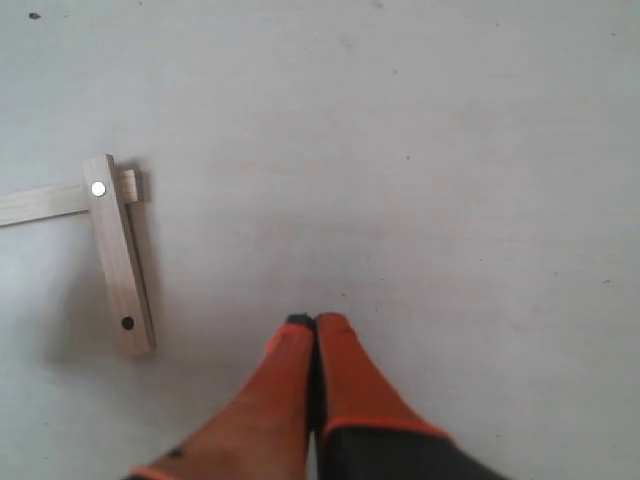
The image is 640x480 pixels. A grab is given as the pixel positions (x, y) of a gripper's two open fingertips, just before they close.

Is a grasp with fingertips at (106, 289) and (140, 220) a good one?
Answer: No

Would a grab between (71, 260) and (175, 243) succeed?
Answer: Yes

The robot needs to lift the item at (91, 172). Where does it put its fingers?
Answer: [[88, 259], [158, 250]]

